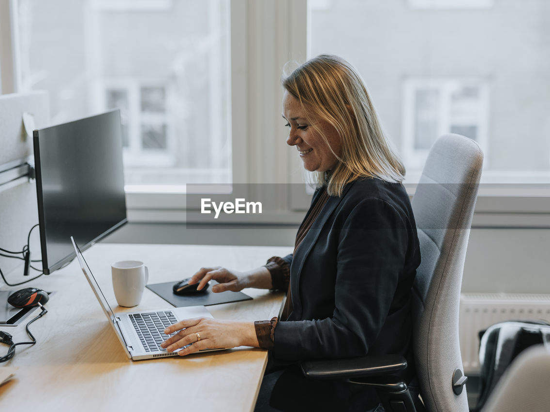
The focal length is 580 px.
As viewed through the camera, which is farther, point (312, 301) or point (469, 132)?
point (469, 132)

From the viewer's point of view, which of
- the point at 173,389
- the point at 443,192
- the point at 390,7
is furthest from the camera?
the point at 390,7

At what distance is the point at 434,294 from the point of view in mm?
1126

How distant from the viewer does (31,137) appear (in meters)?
1.67

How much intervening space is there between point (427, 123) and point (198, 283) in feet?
3.75

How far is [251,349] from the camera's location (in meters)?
1.10

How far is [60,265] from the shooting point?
1.31 metres

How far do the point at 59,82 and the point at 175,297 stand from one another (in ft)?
3.97

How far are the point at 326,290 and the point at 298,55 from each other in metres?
1.09

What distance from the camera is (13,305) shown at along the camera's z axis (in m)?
1.29

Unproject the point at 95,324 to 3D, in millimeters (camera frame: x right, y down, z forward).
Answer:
(-377, 250, 1225)

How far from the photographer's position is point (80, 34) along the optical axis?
85.8 inches

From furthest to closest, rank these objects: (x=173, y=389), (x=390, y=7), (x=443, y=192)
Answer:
1. (x=390, y=7)
2. (x=443, y=192)
3. (x=173, y=389)

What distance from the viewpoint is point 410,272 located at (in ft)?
3.80

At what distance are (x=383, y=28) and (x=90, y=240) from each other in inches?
49.1

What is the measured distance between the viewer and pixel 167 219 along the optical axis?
214cm

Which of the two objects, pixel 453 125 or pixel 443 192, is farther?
pixel 453 125

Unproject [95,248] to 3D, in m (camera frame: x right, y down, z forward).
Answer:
(-0.57, 0.14, 1.83)

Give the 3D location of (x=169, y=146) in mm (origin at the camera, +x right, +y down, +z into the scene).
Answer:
(-406, -230, 2231)

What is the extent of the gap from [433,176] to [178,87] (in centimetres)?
119

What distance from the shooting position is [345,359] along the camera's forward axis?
1077 millimetres

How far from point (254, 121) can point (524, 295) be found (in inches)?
44.9

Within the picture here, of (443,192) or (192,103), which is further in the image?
(192,103)
